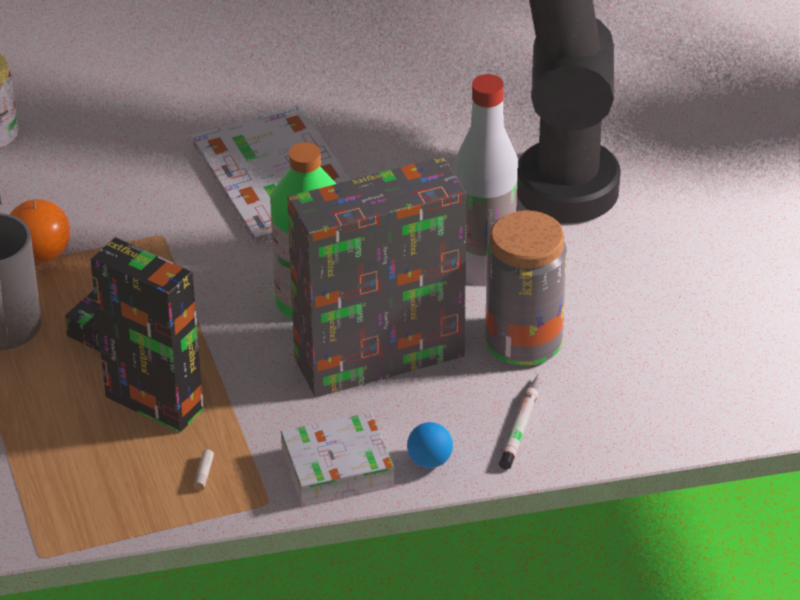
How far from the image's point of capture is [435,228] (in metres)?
2.512

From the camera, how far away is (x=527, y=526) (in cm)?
343.1

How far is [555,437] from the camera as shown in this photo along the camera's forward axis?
2555 millimetres

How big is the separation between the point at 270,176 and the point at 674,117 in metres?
0.440

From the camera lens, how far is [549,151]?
275.3 cm

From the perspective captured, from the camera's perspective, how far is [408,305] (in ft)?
8.408

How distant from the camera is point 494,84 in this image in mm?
2578

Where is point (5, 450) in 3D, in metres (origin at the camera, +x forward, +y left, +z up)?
(2.547, 0.369, -0.141)

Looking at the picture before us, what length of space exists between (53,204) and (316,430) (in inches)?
15.71

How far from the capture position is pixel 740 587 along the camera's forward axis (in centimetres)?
335.3

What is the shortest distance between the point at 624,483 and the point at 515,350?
178mm

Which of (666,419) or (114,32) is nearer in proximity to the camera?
(666,419)

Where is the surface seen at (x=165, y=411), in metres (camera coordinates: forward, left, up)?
(2.553, 0.220, -0.104)

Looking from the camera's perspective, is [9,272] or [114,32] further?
[114,32]

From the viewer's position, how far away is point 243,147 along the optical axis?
286.1 centimetres

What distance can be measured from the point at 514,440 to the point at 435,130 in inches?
18.95

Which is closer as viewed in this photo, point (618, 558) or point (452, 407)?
point (452, 407)

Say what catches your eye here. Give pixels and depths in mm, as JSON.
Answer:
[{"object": "marker", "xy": [519, 425], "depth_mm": 2549}, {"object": "battery", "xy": [203, 470], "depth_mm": 2511}]
